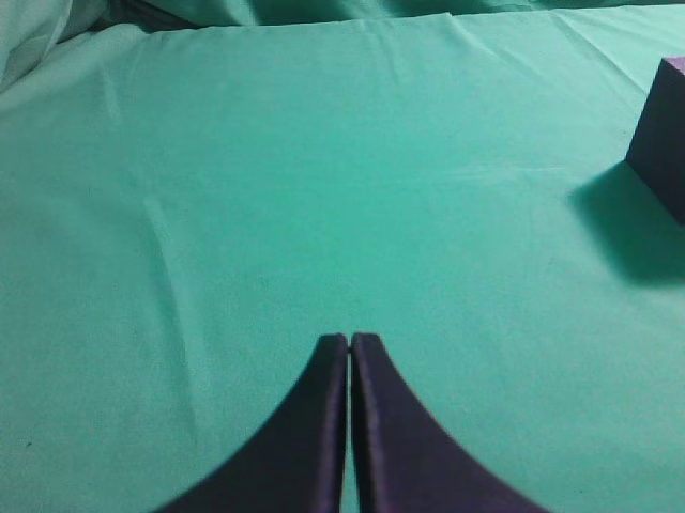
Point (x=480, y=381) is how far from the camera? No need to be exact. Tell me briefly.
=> Close to 10 inches.
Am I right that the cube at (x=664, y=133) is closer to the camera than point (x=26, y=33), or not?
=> Yep
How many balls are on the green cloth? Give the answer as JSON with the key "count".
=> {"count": 0}
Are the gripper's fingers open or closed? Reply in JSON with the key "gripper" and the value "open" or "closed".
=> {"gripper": "closed"}
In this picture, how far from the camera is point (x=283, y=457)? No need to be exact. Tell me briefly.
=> Maybe 3 inches.
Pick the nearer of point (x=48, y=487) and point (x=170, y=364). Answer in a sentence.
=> Point (x=48, y=487) is closest.
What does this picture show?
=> A robot's gripper points out over a surface covered in green cloth, with a dark box-shaped object partly in view at the right edge.
